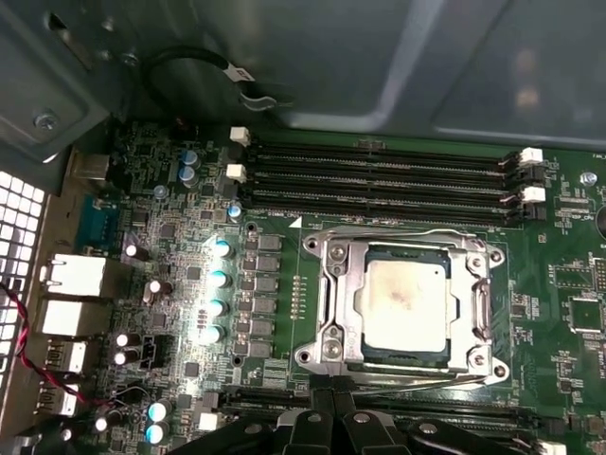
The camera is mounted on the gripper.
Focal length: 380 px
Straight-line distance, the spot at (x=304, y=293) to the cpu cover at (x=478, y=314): 8cm.
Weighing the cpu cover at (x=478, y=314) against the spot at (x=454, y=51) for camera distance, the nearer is the spot at (x=454, y=51).
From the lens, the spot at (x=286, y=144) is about 20cm away.
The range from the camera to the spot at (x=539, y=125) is 19cm.
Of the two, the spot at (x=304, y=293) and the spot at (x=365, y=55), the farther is the spot at (x=304, y=293).
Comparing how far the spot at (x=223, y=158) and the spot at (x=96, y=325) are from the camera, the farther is the spot at (x=223, y=158).
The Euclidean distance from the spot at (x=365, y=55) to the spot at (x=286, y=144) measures 6cm.
